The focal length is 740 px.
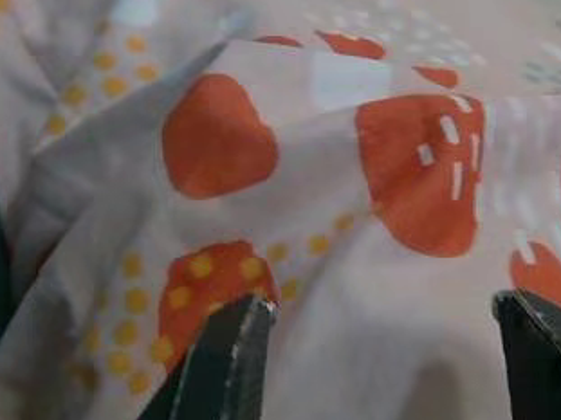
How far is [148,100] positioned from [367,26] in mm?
96

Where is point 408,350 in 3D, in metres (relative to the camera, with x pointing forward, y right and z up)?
(0.131, 0.023, -0.025)

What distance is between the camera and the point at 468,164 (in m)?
0.158

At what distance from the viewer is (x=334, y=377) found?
0.131m

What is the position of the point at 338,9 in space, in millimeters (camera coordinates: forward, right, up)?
(264, 21, 72)

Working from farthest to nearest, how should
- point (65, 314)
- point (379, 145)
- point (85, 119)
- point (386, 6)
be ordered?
point (386, 6) > point (85, 119) > point (65, 314) > point (379, 145)

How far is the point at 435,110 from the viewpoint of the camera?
0.162 metres

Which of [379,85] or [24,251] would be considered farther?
[24,251]

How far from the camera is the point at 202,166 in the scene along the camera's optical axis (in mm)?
163

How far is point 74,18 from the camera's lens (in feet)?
0.915

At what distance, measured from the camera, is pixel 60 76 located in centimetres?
26.7

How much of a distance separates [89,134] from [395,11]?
12.1cm

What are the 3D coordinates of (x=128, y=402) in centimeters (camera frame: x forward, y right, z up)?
(15.3, -3.1, -3.9)

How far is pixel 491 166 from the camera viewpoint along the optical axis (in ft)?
0.528

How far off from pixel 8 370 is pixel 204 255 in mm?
85

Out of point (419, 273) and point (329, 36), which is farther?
point (329, 36)

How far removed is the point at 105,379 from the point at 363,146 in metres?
0.074

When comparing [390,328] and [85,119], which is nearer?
[390,328]

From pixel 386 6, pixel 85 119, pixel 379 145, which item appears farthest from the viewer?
pixel 386 6

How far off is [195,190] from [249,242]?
0.018 meters

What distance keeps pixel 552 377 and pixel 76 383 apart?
4.43 inches

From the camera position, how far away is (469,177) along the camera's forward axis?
0.515ft

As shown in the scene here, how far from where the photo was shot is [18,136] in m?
0.268
